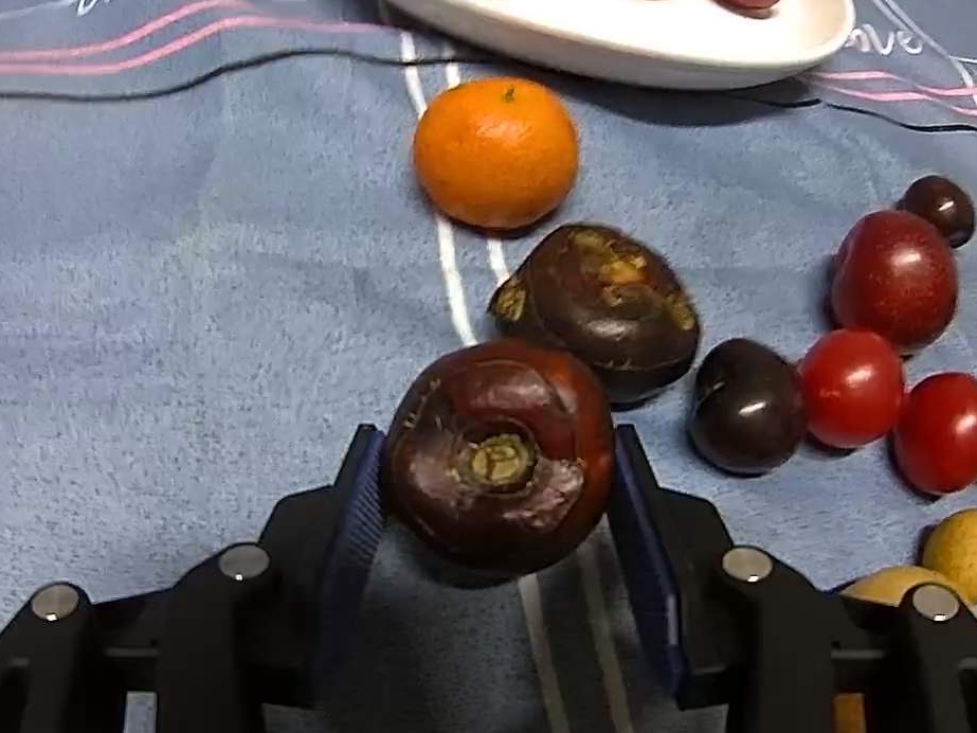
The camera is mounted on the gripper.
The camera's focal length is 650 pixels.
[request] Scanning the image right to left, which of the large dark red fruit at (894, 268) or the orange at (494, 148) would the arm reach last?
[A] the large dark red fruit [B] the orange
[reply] B
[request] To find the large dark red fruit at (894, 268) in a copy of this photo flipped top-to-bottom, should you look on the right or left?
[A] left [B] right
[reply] B
